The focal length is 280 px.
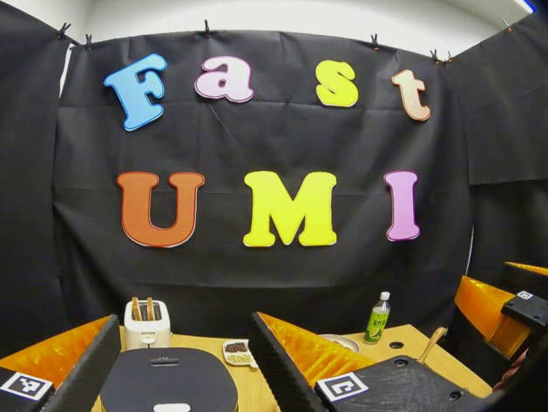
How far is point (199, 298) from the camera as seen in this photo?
86.3cm

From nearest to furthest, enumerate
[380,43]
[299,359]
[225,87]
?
1. [299,359]
2. [225,87]
3. [380,43]

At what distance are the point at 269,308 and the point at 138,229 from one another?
1.810ft

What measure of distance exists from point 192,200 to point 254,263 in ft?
1.050

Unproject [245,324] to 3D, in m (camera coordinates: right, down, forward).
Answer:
(-0.075, 0.460, 0.881)

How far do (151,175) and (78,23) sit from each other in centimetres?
139.6

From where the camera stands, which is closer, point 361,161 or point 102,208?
point 102,208

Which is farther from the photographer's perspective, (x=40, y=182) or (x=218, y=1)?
(x=218, y=1)

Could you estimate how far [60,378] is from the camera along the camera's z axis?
5.9cm

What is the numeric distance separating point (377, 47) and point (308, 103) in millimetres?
570

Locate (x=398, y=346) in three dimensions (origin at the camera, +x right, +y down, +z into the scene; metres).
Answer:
(0.434, 0.486, 0.714)

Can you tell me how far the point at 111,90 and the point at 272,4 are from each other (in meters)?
1.155

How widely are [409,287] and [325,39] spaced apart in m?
1.183

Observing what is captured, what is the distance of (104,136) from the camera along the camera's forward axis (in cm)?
84.0

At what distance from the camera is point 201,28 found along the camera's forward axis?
39.73 inches

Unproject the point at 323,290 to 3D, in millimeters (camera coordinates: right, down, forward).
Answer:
(193, 336, 956)

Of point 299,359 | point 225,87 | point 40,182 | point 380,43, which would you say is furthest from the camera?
point 380,43

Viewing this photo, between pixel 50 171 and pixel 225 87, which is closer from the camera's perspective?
pixel 50 171

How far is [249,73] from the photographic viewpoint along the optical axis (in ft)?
3.151

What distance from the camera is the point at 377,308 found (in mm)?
749

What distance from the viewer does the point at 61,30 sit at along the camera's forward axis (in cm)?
65.5

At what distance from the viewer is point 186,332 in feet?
2.748

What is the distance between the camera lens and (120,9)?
1.139 metres
